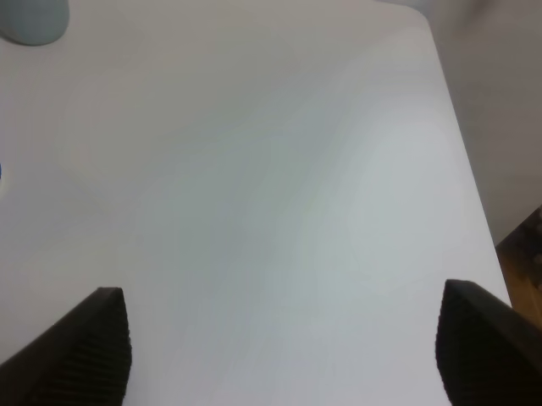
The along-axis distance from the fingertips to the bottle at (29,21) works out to 35.7 cm.
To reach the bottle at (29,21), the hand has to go left.
